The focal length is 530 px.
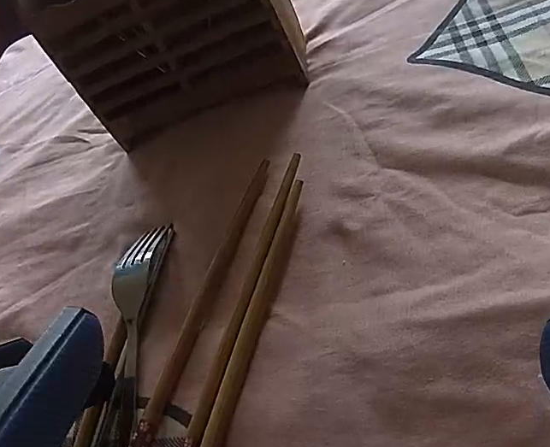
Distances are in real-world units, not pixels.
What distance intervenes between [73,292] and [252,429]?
0.485 ft

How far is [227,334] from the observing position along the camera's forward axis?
215 mm

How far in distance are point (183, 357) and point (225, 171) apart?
0.375 ft

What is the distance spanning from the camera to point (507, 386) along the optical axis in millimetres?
153

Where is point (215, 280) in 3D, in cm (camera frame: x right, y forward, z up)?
(-2.7, 23.9, -2.6)

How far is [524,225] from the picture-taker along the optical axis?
0.19m

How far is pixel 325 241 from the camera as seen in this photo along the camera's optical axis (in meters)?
0.23

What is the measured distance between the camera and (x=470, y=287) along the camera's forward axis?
0.18m

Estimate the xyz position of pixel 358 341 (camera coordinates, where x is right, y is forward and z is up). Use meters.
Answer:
(0.030, 0.191, -0.044)

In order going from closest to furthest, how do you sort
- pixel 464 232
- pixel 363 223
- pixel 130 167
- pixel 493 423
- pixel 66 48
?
pixel 493 423
pixel 464 232
pixel 363 223
pixel 66 48
pixel 130 167

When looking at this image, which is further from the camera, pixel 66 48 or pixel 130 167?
pixel 130 167

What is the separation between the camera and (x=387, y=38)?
31.2 cm

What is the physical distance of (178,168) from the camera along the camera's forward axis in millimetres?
314

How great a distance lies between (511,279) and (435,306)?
29mm

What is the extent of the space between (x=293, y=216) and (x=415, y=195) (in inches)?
2.21

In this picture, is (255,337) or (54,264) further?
(54,264)

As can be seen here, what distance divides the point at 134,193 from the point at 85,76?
0.272ft

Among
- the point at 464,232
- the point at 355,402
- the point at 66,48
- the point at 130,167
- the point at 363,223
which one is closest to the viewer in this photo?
the point at 355,402

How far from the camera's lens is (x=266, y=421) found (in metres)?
0.19

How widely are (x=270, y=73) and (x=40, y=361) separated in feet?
0.84

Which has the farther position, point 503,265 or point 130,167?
point 130,167

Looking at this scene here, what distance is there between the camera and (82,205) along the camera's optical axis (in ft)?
1.10

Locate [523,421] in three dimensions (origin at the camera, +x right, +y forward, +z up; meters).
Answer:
(0.075, 0.144, -0.064)
